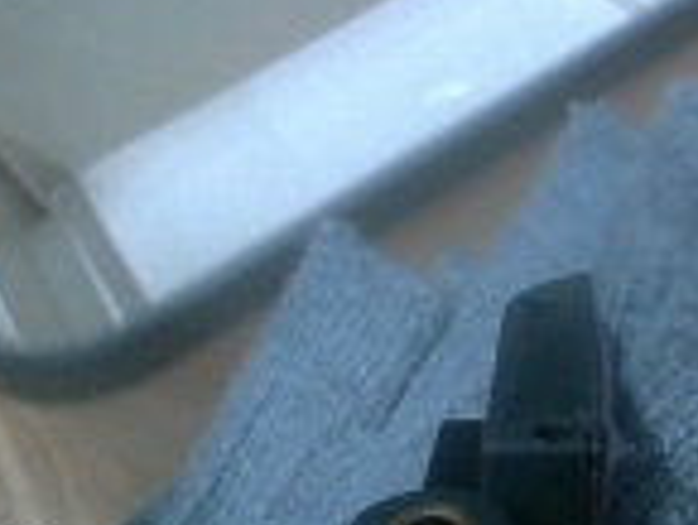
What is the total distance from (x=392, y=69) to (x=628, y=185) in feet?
1.004

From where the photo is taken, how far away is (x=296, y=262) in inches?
9.42

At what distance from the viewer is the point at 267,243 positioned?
0.784 feet

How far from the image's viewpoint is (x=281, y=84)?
41.6cm

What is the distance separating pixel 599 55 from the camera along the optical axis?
24.6 cm

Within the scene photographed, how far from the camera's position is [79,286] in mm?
375

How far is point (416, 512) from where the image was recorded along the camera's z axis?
0.242 feet

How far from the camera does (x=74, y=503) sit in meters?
0.322

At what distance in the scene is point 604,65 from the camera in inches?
9.76

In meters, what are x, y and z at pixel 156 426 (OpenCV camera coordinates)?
(-0.043, 0.038, 0.255)

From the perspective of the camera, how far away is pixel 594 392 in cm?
8.1

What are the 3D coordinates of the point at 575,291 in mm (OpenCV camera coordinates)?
(22, 3, 98)

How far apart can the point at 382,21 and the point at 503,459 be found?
0.365 meters

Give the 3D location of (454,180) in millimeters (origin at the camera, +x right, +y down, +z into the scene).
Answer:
(26, -19, 248)
